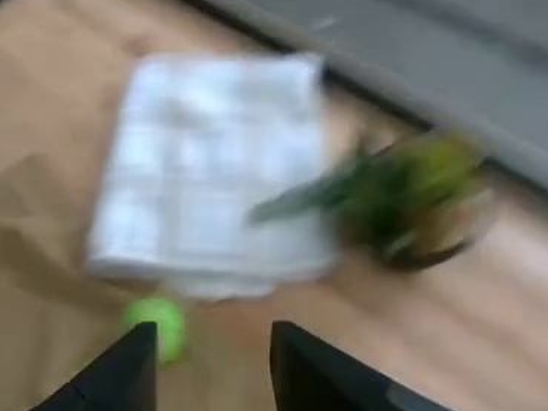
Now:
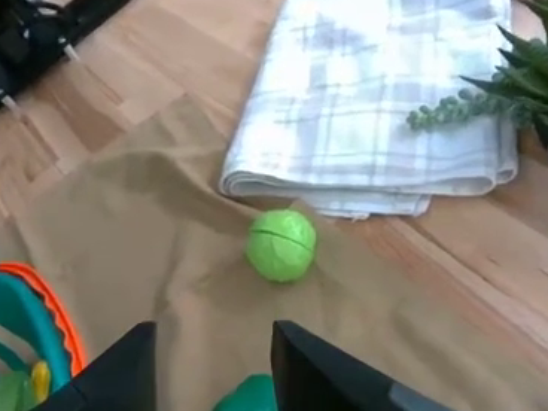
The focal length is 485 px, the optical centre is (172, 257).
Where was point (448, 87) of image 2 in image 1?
[283, 181]
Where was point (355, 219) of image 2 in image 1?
[213, 301]
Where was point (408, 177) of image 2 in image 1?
[260, 265]
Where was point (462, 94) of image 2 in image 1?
[295, 190]
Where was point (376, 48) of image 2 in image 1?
[222, 135]
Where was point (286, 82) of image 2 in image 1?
[142, 160]
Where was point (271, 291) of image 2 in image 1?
hidden
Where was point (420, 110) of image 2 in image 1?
[264, 203]
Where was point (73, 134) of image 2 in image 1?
out of view
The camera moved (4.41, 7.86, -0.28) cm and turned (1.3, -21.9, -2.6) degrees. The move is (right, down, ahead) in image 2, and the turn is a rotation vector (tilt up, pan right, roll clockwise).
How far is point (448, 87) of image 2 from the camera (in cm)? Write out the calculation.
In image 1: (283, 181)
Lens distortion: small
Corrected for the turn = (283, 181) rotated by (-1.3, 21.9, 2.6) degrees = (512, 190)
Parallax in y = 190 - 87 = 103 px
Pixels from centre = 190 - 257 = -67 px
Depth = (focal length * move down - pixels from centre * move ahead) / parallax = (485 * 7.86 - (-67) * (-0.28)) / 103 = (3812.1 - 18.76) / 103 = 3793.34 / 103 = 36.8 cm
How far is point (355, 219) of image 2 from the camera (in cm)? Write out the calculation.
In image 1: (213, 301)
Lens distortion: small
Corrected for the turn = (213, 301) rotated by (-1.3, 21.9, 2.6) degrees = (414, 325)
Parallax in y = 325 - 219 = 106 px
Pixels from centre = 325 - 257 = 68 px
Depth = (focal length * move down - pixels from centre * move ahead) / parallax = (485 * 7.86 - 68 * (-0.28)) / 106 = (3812.1 - (-19.04)) / 106 = 3831.14 / 106 = 36.1 cm
